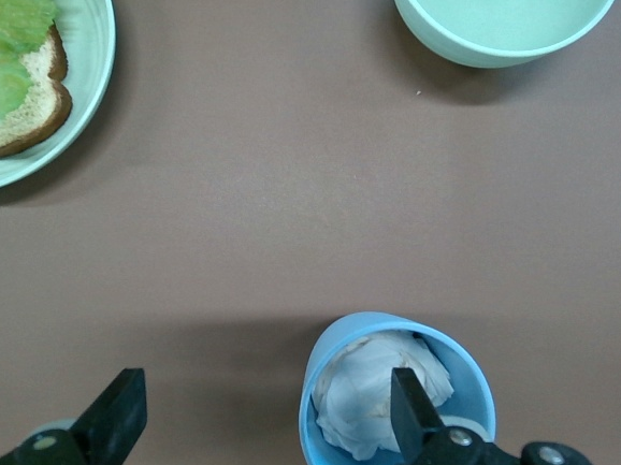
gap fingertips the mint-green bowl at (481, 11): 265 mm
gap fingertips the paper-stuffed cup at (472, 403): 94 mm
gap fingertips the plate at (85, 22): 262 mm
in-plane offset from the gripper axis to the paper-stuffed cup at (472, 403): 89 mm to the right and 22 mm down
